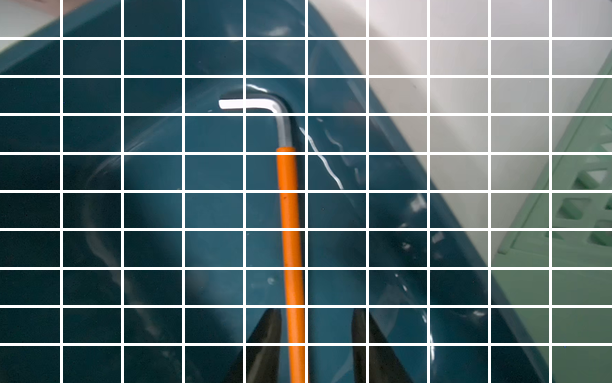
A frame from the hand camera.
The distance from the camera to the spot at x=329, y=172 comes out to 150 mm.
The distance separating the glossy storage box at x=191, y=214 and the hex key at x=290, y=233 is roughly 60 mm.
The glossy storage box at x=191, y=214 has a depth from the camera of 142 mm.
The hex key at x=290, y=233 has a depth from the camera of 138 mm.
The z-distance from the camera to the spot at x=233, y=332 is 144 mm.
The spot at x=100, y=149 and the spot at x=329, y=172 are 124 mm apart.
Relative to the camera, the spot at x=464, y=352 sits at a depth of 137 mm.
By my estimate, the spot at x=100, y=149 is 122 mm from the camera.
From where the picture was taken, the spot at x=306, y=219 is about 149 mm away.
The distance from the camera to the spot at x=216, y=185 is 144 mm.
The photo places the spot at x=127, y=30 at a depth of 93 mm.
